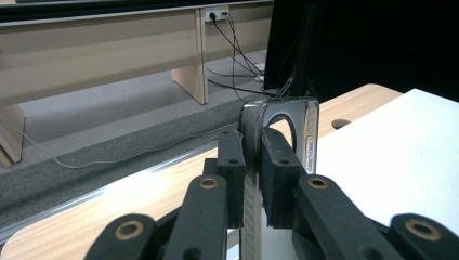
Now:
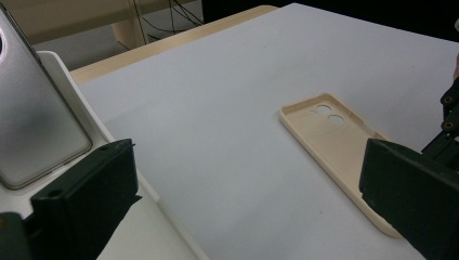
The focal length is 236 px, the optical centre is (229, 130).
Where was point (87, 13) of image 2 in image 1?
[159, 58]
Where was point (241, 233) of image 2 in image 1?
out of view
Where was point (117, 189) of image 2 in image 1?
on the gripper
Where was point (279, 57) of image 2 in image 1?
[448, 172]
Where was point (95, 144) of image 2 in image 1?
out of view
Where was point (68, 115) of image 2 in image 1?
out of view
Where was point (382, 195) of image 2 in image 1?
on the gripper
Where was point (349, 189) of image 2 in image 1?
out of view
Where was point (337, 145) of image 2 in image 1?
out of view
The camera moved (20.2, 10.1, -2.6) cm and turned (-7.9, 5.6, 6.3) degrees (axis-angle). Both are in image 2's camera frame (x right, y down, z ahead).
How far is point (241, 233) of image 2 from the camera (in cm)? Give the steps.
Same point in image 1: out of view, so can't triangulate
Depth by eye ≈ 18.9 cm
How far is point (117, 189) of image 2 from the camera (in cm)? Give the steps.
Same point in image 1: it moves with the camera, so can't triangulate
Depth by eye ≈ 7.7 cm
